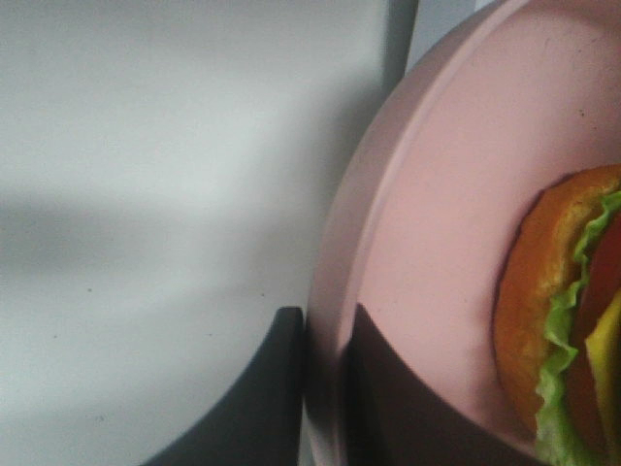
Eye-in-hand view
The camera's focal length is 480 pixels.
**Question:** Can you tell if the spot at pixel column 197, row 203 is closer to the camera than the spot at pixel column 337, row 240? Write 1 for yes and 0 for no.
**Answer:** 0

**Question:** Tell me if the spot at pixel column 342, row 102 is farther away than the spot at pixel column 483, row 301. Write 1 for yes and 0 for no.
**Answer:** 1

**Question:** At what distance from the camera does the spot at pixel column 151, row 157 appear? A rough figure will do. Tell me briefly.
**Answer:** 6 in or so.

**Question:** Give me the direct distance from the spot at pixel column 69, row 26 to the spot at pixel column 337, row 240. A rough figure will do. Tell me briefly.
**Answer:** 4 in

**Question:** Find the distance between the spot at pixel column 151, row 157 and the spot at pixel column 342, row 102. A rough figure will do. Tell me briefly.
**Answer:** Roughly 3 in in a straight line.

**Question:** What's the depth to the spot at pixel column 69, row 26? A rough figure will do. Tell me briefly.
**Answer:** That's 6 in.

